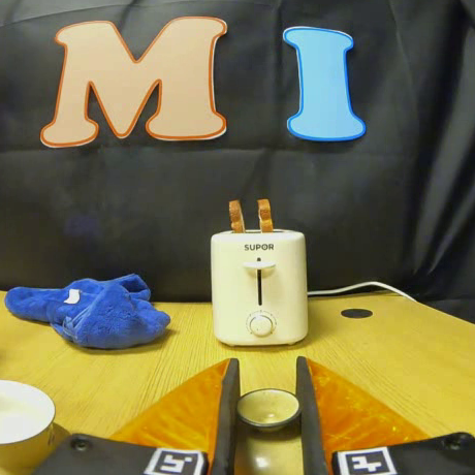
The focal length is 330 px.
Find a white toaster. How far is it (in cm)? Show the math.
Location: (258, 258)
Opposite edges: (211, 289), (305, 286)
Size in the image = √((305 - 211)² + (289 - 286)²) = 94 px
Physical size ≈ 12.7 cm
Depth = focal length · physical size / size in the image = 330 · 12.7 / 94 = 44.6 cm
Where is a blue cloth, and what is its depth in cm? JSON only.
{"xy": [107, 317], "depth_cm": 38.9}
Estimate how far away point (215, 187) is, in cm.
64.4
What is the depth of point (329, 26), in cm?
65.5
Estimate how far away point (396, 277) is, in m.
0.671
